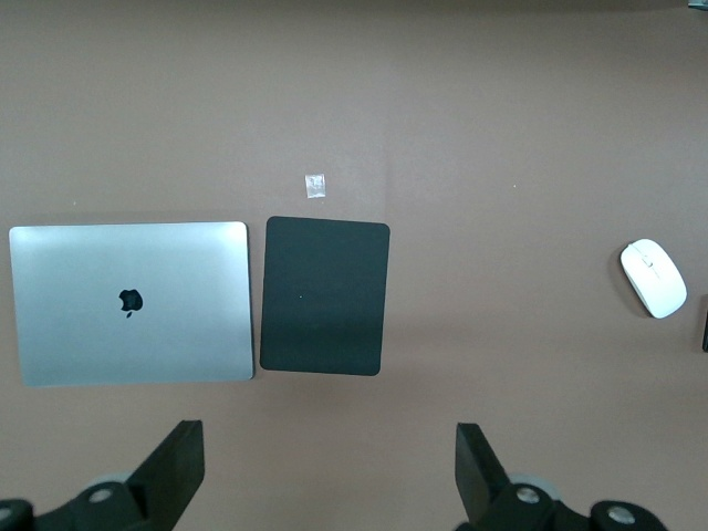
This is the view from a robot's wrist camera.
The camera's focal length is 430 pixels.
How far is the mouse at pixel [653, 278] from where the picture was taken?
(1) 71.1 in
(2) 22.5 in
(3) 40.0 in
(2) 22.5 in

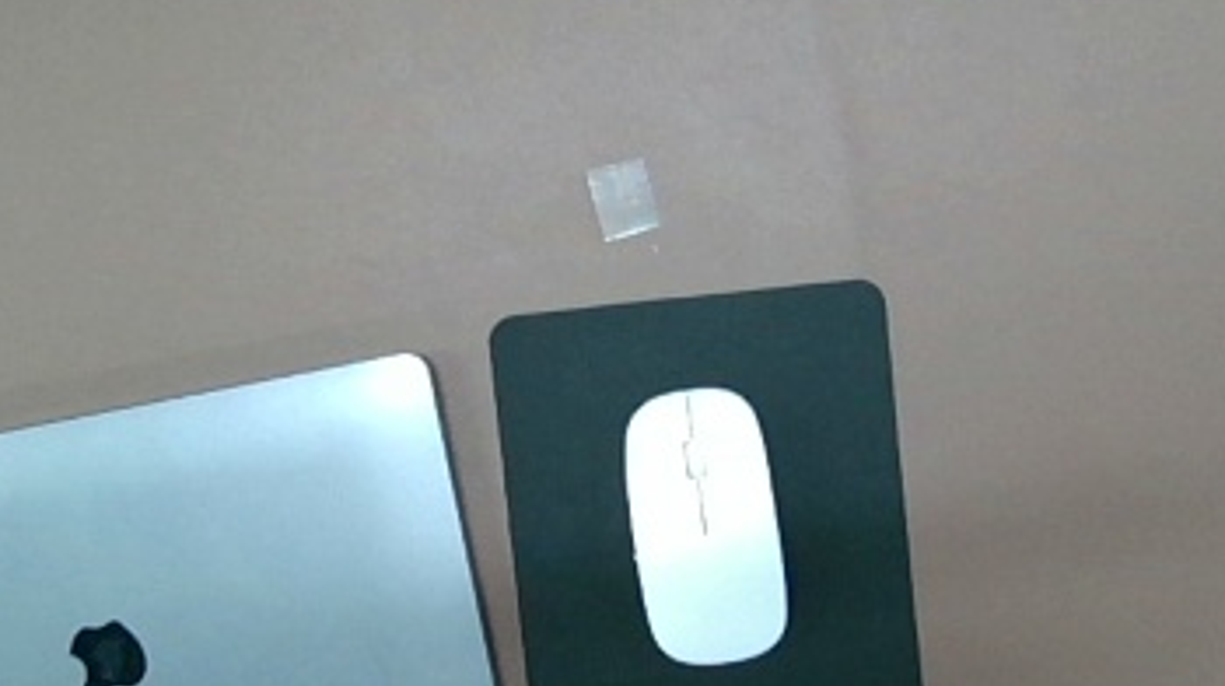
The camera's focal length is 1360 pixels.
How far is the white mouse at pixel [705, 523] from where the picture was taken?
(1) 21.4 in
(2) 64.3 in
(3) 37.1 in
(1) 21.4 in

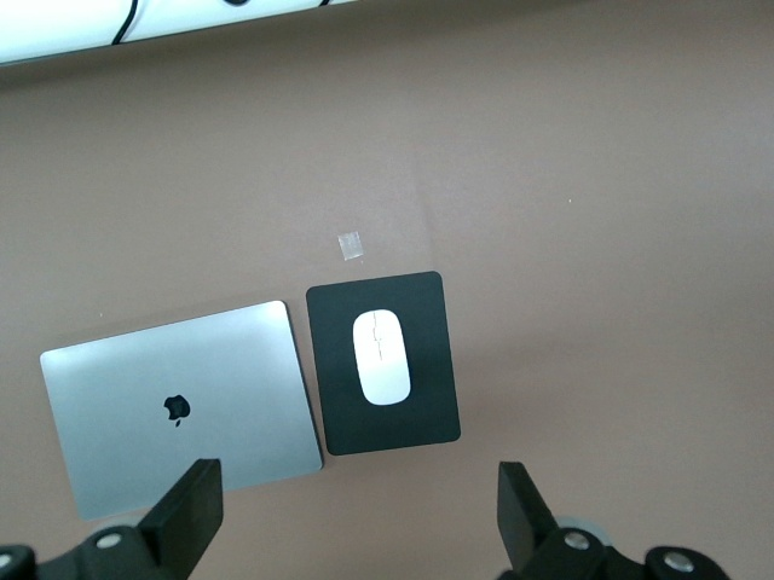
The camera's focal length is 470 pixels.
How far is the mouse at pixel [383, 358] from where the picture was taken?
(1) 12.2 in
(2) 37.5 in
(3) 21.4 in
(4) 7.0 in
(3) 21.4 in

